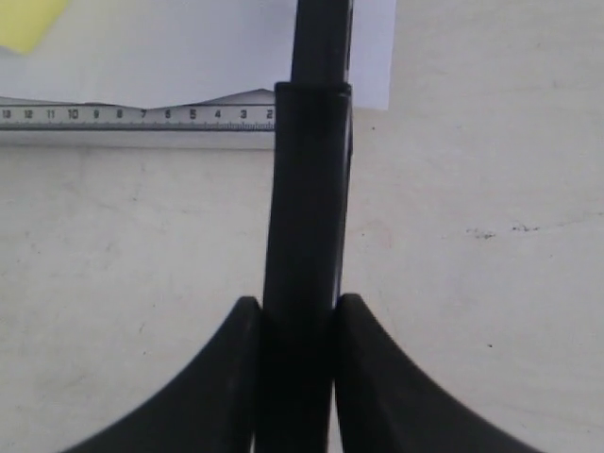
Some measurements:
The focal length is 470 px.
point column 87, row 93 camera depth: 7.5 inches
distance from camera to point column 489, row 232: 7.7 inches
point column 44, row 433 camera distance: 9.2 inches
